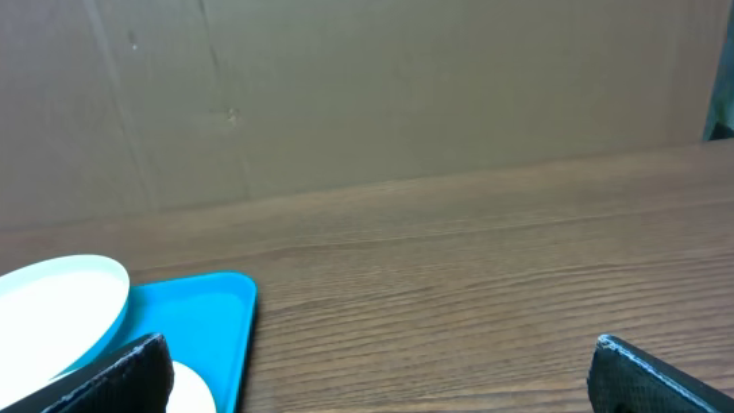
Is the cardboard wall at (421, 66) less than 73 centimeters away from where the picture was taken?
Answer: yes
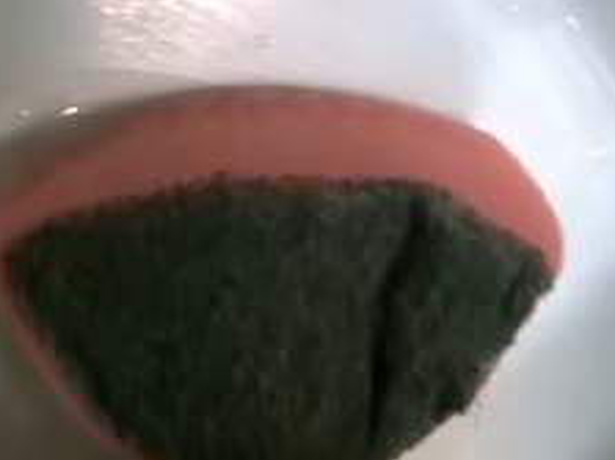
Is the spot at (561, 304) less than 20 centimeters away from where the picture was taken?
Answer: yes
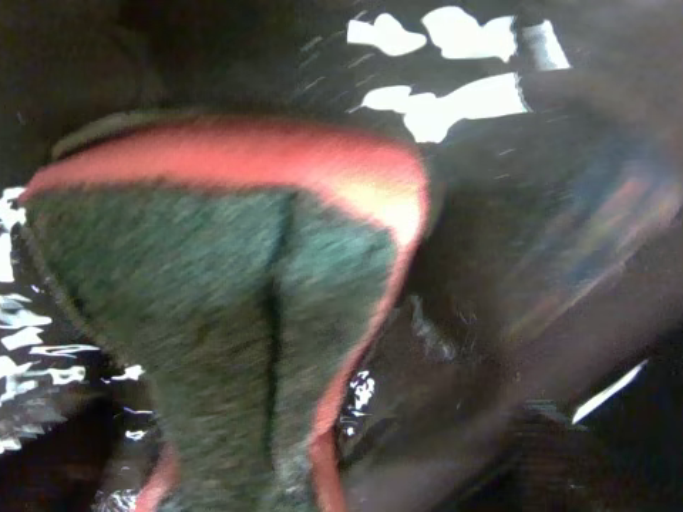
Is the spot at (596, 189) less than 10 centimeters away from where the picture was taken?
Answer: yes
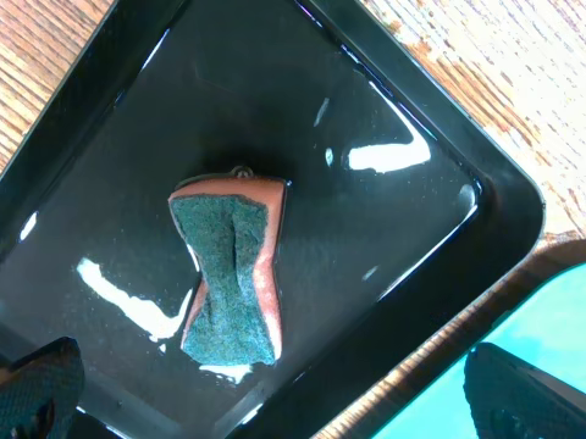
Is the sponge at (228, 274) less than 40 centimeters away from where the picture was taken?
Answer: yes
